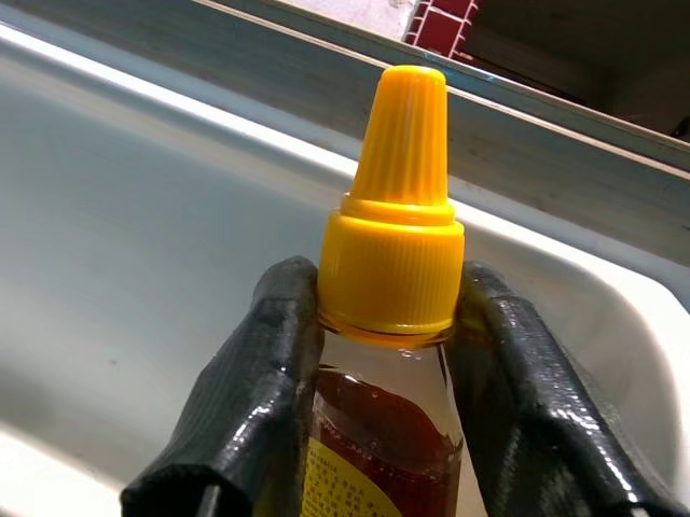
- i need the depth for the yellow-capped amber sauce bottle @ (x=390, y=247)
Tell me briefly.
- 72 mm, roughly.
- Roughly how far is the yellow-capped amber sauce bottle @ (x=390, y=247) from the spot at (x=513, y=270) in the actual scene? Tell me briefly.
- Estimated: 86 mm.
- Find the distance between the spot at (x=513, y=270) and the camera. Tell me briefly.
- 143 mm from the camera.
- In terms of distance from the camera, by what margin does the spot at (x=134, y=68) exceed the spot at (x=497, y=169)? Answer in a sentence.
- Depth difference is 24 mm.
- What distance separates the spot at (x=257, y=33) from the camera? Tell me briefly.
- About 156 mm from the camera.
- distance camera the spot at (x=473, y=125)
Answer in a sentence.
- It's about 144 mm away.
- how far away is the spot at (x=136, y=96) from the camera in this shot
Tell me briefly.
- Around 161 mm.
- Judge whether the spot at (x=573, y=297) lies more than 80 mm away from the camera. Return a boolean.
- true
